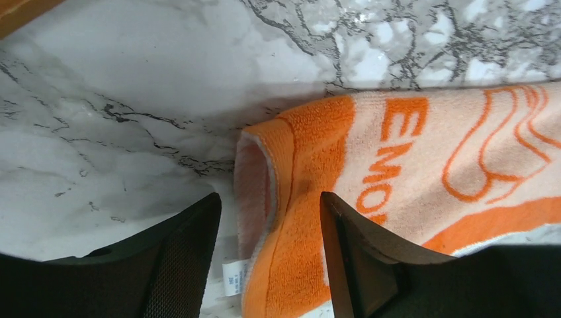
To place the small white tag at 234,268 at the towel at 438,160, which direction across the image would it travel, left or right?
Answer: Right.
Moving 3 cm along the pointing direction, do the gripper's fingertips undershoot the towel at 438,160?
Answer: Yes.
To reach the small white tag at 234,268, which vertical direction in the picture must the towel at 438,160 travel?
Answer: Down.
